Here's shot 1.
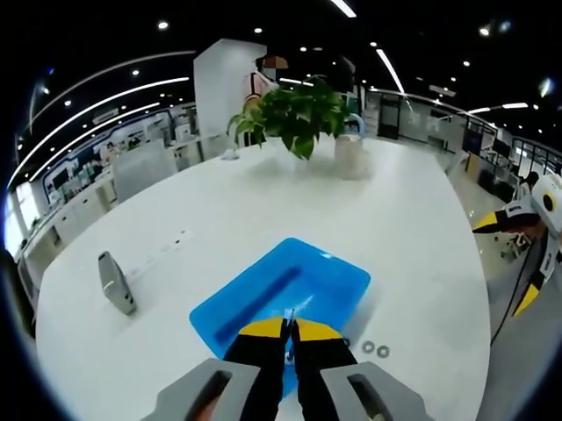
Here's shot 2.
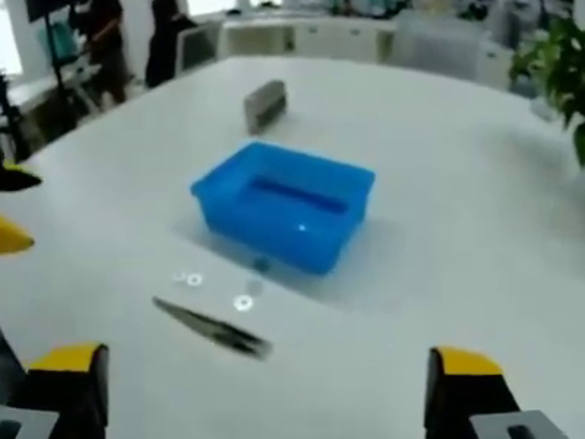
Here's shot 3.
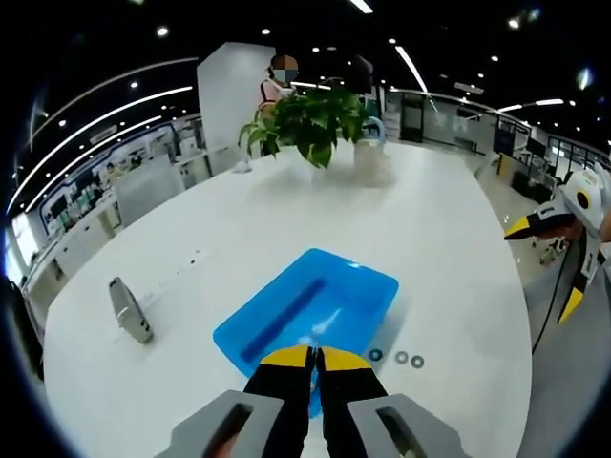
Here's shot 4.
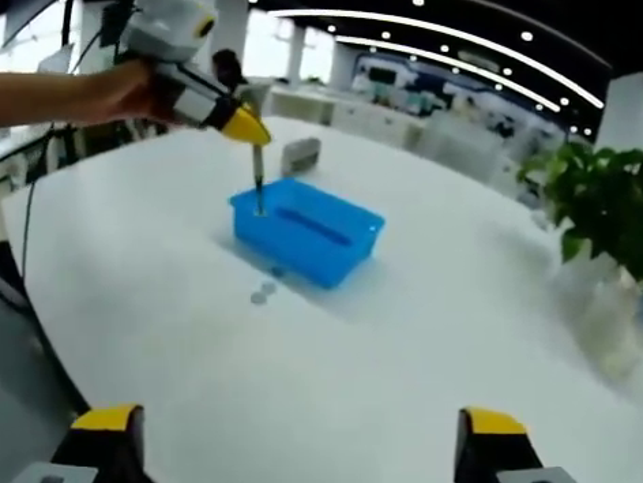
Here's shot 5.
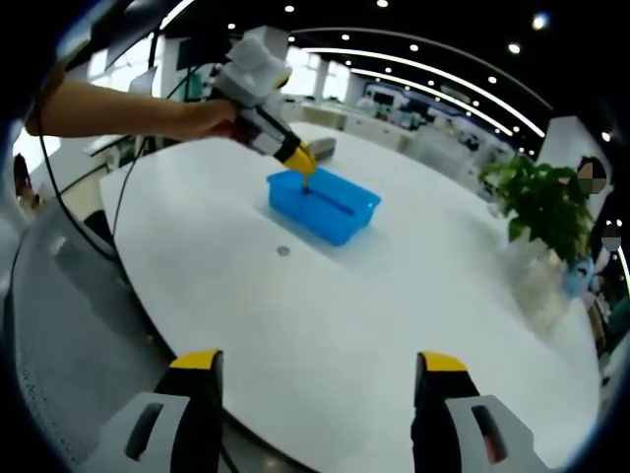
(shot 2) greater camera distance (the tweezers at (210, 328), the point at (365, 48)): The point at (365, 48)
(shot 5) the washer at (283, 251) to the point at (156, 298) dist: 0.18 m
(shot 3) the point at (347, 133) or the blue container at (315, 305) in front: The blue container at (315, 305)
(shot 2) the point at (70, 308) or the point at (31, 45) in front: The point at (70, 308)
